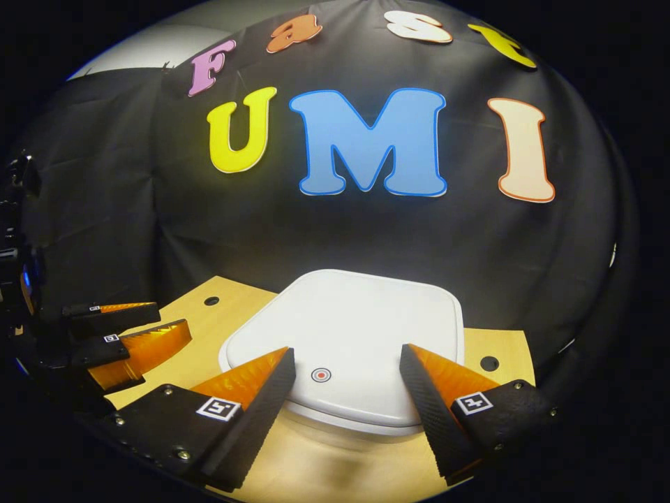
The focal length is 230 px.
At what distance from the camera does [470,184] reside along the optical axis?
453 mm

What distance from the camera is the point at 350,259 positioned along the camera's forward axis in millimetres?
644

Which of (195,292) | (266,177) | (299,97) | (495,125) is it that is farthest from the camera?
(195,292)

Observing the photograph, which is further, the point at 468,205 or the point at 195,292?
the point at 195,292

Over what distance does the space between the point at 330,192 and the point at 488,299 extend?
593 mm

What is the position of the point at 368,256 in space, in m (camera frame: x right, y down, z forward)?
(0.094, 0.016, 0.623)

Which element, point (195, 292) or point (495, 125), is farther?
point (195, 292)

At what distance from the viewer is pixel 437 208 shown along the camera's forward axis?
19.91 inches

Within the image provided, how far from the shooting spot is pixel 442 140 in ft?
1.39

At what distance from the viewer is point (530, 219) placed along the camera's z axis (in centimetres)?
42.7

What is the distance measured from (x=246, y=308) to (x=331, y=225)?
0.44 meters

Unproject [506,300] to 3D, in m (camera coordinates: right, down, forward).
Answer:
(0.541, 0.175, 0.546)

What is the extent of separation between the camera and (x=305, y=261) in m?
0.70

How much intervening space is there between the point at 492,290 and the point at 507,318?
16.3cm

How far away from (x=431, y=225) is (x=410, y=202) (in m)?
0.09

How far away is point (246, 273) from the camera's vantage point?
823mm

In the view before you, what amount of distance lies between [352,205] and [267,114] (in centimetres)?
41.3

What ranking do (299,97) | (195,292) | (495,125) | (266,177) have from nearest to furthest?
(495,125), (299,97), (266,177), (195,292)

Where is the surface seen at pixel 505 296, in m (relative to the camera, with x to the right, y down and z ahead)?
(0.531, 0.158, 0.542)

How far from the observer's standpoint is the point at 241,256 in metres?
0.79

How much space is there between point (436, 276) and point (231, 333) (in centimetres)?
63.4

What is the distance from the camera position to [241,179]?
64.9 centimetres

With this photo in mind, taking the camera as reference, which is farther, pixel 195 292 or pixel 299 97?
pixel 195 292
